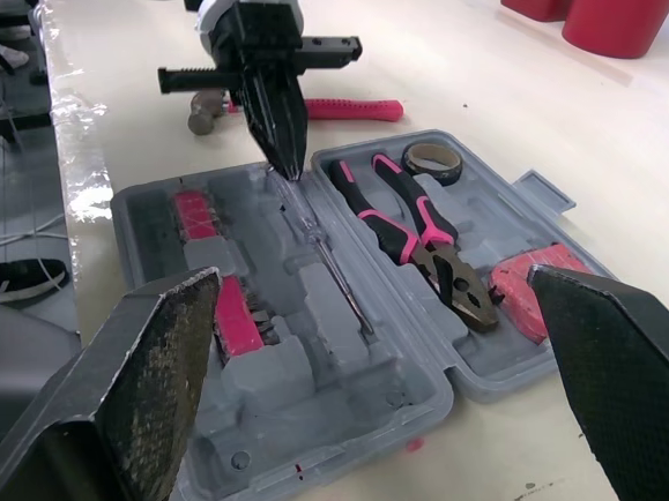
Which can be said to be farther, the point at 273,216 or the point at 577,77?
the point at 577,77

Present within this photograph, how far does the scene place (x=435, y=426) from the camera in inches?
7.23

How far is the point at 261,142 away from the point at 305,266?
0.08 m

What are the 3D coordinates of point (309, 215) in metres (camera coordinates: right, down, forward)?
(-0.015, -0.021, 0.270)

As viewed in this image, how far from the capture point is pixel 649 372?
2.53 inches

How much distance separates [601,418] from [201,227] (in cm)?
21.7

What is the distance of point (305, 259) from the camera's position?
252 mm

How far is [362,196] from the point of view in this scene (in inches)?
11.26

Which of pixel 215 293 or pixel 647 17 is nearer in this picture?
pixel 215 293

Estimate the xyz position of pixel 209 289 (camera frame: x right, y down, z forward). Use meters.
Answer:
(-0.027, 0.008, 0.097)

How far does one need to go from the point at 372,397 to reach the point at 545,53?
1.782 feet

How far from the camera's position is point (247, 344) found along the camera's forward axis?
20.2 centimetres

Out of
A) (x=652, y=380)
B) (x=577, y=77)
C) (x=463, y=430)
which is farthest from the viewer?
(x=577, y=77)

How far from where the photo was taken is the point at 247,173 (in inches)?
11.39

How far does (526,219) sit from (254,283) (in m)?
0.17

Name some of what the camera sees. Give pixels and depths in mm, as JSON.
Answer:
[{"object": "pink handle", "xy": [337, 109], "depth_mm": 382}]

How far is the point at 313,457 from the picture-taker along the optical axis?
0.544 ft

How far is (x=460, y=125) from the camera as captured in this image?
408mm
